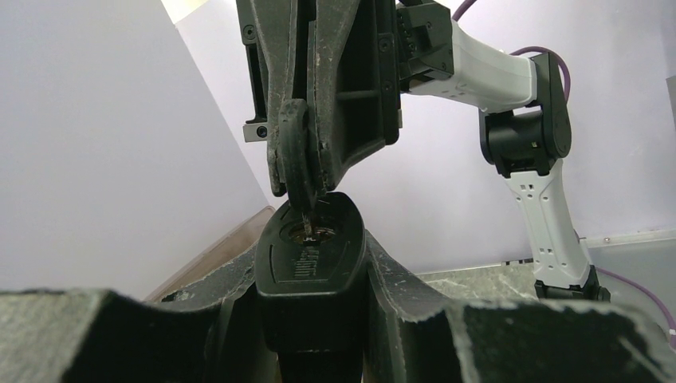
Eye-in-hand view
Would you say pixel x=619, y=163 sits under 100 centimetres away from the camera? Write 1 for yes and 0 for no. 1
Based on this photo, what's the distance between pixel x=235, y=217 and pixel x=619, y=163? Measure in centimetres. 92.1 centimetres
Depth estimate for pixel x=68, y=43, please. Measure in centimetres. 71.5 centimetres
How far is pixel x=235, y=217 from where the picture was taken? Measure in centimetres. 98.6 centimetres
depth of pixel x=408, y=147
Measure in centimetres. 84.6 centimetres
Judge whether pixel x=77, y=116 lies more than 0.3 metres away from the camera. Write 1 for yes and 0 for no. 1
